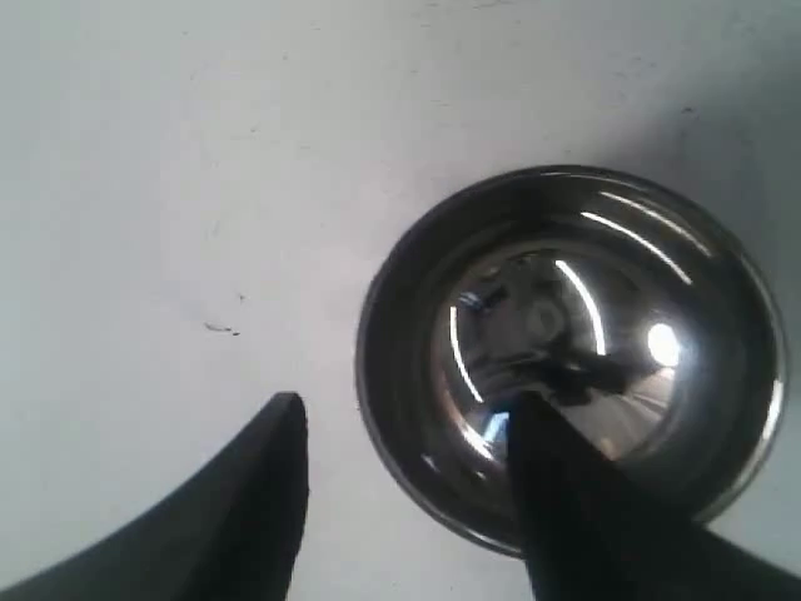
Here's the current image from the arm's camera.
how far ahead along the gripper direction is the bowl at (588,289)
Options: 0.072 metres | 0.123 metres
0.072 metres
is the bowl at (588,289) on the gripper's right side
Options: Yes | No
Yes
